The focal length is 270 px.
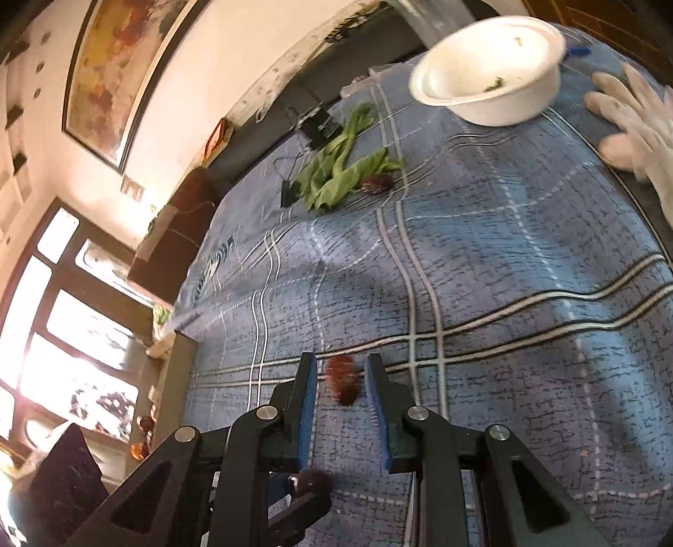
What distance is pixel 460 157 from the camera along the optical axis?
0.570ft

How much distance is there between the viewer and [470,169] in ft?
0.53

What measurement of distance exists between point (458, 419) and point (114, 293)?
3.71 meters

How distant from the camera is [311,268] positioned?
0.754 feet

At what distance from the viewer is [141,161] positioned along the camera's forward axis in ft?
5.67

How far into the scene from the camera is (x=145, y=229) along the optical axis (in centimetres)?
257.1

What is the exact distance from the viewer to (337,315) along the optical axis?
177 mm

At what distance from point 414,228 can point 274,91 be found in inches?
52.71

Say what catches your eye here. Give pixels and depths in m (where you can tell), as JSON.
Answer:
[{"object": "bowl", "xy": [491, 79]}, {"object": "dark date", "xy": [314, 480], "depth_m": 0.116}]

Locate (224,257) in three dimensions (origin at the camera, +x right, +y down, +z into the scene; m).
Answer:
(-0.195, -0.030, 0.445)

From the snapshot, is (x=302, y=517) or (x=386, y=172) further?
(x=386, y=172)

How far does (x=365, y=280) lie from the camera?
17.9cm

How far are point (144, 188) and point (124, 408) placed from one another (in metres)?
3.30

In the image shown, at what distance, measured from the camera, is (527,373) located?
84mm

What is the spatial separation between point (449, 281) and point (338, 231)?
4.09 inches

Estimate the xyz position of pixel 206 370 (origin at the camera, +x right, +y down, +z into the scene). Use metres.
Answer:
(-0.158, 0.115, 0.285)

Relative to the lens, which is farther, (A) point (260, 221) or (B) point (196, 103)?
(B) point (196, 103)

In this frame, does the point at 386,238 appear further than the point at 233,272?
No
